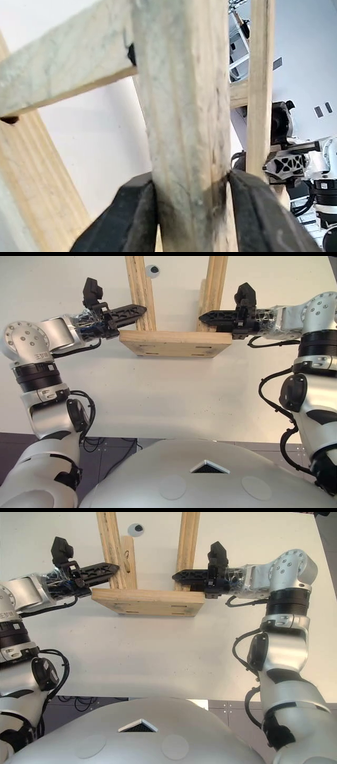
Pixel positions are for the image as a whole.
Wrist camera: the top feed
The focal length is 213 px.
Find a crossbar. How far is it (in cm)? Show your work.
Pixel: (57, 68)
Endpoints: (49, 31), (85, 92)
Size in pixels = √((85 − 49)² + (92 − 31)²) = 71 px
Actual size ≈ 3.0 cm
Depth = focal length × actual size / size in pixels = 213 × 3.0 / 71 = 9.0 cm
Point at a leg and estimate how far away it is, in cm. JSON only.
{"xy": [184, 110], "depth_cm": 7.0}
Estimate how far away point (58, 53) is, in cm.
9.2
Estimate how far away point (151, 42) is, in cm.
6.9
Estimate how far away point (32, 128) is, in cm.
12.7
